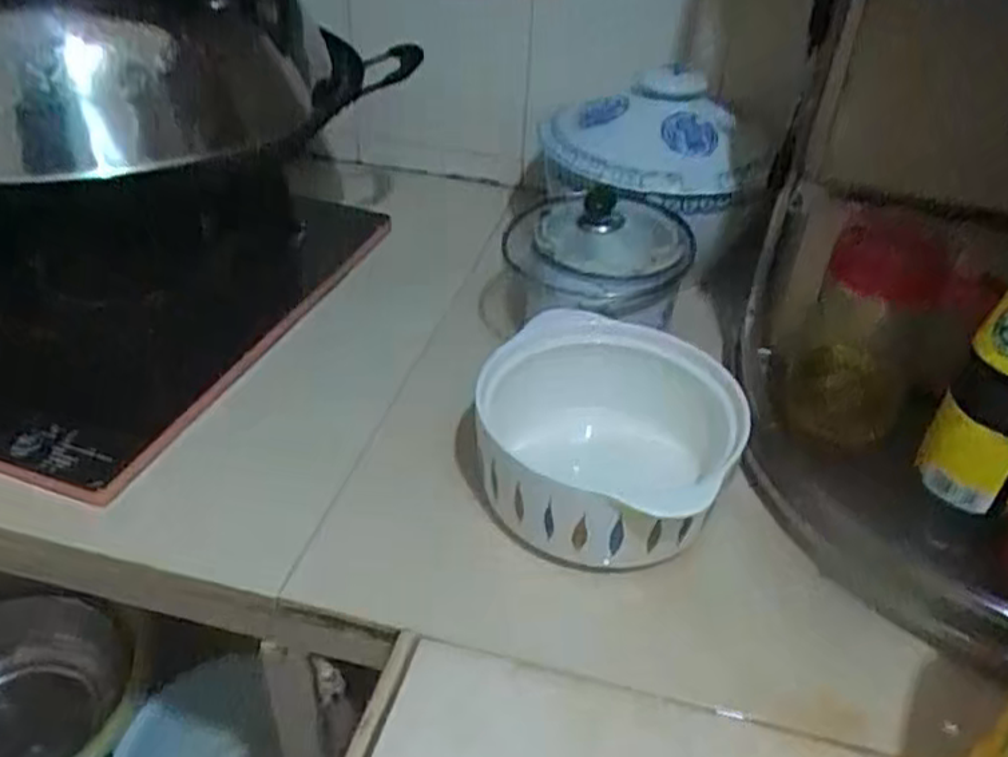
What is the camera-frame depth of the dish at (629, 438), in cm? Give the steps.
Opposite edges: (474, 431), (749, 431)
Physical size across the view: about 18.2 cm
Size in pixels = 749 - 474 = 275 px
Focal length: about 850 px
Depth = focal length * physical size / size in pixels = 850 * 18.2 / 275 = 56.3 cm
